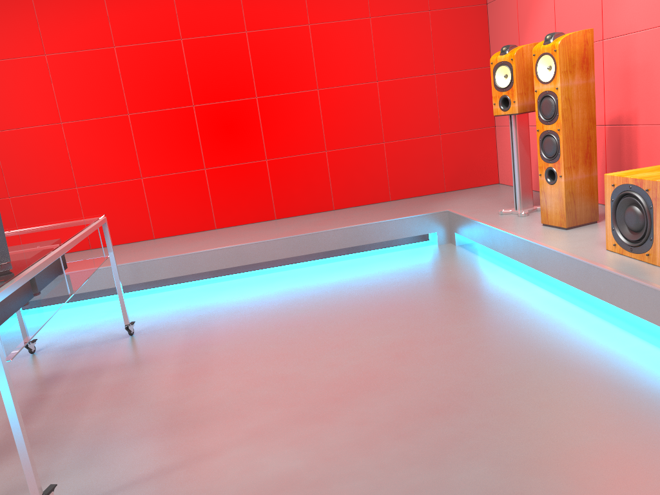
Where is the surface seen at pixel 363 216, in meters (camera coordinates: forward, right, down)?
(4.40, 0.26, -0.24)

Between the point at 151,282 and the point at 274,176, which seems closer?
the point at 151,282

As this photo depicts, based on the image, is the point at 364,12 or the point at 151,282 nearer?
the point at 151,282

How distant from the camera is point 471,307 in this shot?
9.49 ft

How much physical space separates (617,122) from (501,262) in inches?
41.9

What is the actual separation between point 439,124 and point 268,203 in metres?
1.60

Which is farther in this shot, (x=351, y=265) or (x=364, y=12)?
(x=364, y=12)

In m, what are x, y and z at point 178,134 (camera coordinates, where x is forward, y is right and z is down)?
(4.52, -1.20, -0.89)

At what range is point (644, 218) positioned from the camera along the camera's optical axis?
242cm

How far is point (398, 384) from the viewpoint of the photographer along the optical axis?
7.22ft

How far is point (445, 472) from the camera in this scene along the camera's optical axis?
165cm

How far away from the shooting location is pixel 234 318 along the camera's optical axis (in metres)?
3.22

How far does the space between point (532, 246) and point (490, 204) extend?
1.20 metres

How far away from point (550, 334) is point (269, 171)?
2.85 meters

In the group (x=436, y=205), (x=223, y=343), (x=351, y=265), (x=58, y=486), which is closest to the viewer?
(x=58, y=486)

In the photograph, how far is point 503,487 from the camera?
61.0 inches

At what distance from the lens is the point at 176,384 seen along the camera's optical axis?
2.47 m

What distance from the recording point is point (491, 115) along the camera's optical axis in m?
4.92

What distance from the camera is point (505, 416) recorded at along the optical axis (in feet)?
6.19

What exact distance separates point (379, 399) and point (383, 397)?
20 millimetres

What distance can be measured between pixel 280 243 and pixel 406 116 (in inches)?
65.1

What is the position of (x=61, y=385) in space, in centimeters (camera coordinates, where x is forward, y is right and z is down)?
(263, -123, 64)

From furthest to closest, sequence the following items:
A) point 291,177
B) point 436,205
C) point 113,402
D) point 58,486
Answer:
point 291,177
point 436,205
point 113,402
point 58,486
